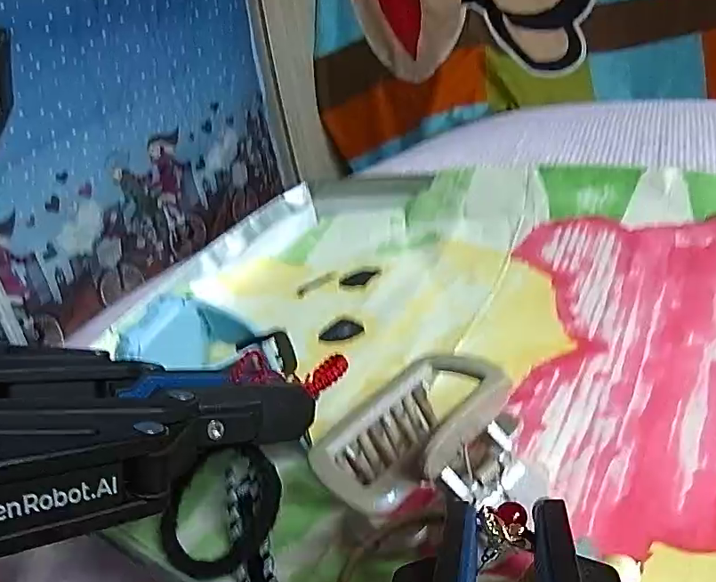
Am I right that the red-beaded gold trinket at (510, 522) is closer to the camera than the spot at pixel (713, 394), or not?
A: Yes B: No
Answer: A
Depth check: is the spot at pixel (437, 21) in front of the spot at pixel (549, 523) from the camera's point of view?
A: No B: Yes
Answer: A
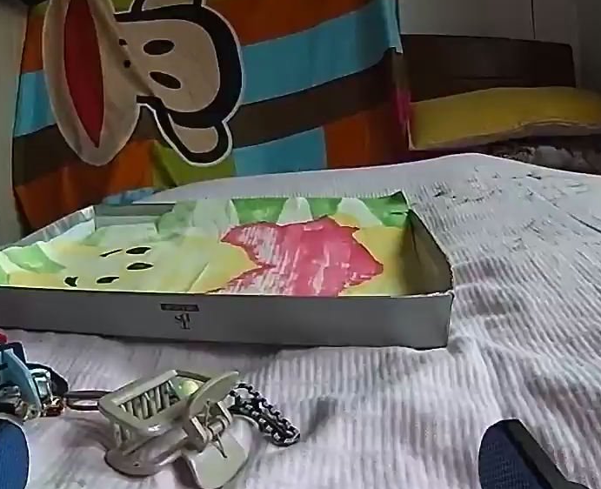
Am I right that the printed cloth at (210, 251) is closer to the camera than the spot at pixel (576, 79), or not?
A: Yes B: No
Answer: A
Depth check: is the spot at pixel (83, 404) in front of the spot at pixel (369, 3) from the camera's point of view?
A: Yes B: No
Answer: A
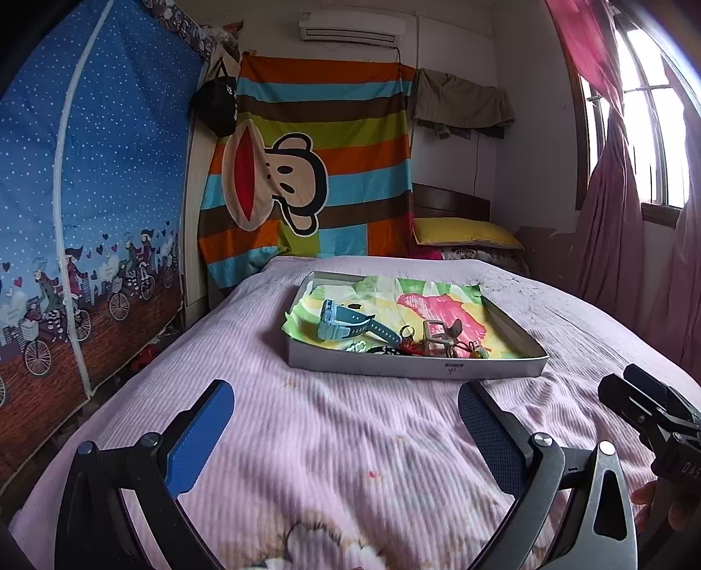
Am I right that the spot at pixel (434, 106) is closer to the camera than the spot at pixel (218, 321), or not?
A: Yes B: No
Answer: B
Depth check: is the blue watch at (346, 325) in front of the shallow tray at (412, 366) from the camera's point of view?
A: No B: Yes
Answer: A
